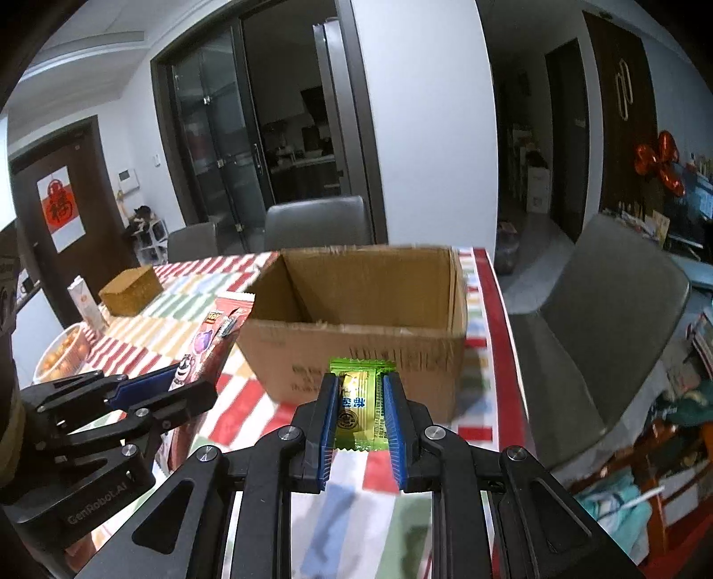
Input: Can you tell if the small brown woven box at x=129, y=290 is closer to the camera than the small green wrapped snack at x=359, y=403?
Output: No
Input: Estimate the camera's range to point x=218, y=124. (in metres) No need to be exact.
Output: 1.36 metres, roughly.
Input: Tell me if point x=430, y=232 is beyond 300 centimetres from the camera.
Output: No
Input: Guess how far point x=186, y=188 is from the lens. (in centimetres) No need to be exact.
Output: Close to 168 centimetres.
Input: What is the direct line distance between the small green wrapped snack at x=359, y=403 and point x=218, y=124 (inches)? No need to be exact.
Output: About 79 inches apart.
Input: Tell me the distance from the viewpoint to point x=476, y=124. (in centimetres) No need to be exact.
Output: The depth is 99 centimetres.
